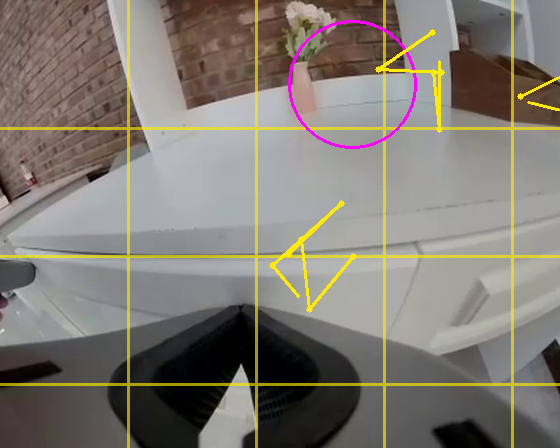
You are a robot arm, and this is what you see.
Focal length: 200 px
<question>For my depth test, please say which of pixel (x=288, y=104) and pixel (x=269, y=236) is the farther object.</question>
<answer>pixel (x=288, y=104)</answer>
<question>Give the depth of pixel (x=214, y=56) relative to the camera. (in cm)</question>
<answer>53.2</answer>
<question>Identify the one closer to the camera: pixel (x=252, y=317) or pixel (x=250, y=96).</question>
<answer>pixel (x=252, y=317)</answer>
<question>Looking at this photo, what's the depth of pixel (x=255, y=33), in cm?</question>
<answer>49.5</answer>
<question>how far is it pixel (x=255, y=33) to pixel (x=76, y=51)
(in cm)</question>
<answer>82.2</answer>
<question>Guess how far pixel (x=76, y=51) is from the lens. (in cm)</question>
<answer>43.8</answer>
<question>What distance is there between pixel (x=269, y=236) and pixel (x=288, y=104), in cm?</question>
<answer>57.8</answer>
